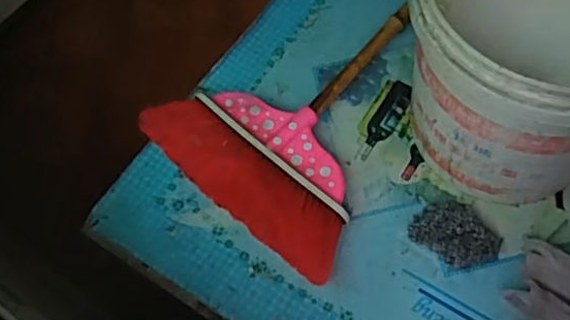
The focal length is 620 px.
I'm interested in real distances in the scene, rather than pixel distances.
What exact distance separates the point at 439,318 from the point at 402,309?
4.8 centimetres

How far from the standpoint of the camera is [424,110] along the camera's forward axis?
770 millimetres

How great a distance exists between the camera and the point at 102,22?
1.844 meters

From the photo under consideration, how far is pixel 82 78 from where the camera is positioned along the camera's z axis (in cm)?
185.5

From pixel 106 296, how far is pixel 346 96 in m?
1.112

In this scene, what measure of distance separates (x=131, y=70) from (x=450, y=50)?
1.463 m

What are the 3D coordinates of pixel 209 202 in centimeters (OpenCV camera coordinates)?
(-10.6, 6.0, 88.0)

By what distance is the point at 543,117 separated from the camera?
0.580 meters

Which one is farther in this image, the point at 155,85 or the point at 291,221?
the point at 155,85

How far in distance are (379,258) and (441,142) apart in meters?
0.175

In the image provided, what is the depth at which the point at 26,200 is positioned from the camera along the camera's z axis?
1.782m

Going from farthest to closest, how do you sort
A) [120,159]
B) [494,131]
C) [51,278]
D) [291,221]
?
[120,159], [51,278], [291,221], [494,131]

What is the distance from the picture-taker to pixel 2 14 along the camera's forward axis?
172.3 cm

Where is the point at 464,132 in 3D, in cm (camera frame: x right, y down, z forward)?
(21.0, -3.2, 71.1)

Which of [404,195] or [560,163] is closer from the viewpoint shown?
[560,163]

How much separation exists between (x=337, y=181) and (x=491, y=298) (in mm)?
248

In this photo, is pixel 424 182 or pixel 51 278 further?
pixel 51 278

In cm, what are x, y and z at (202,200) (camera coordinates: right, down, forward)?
(-11.4, 5.7, 88.1)

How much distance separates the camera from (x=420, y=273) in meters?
0.810

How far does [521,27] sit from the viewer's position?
73.4 centimetres

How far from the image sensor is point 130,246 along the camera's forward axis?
862mm

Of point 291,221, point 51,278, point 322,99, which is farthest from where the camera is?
point 51,278

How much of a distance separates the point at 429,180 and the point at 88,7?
51.70 inches
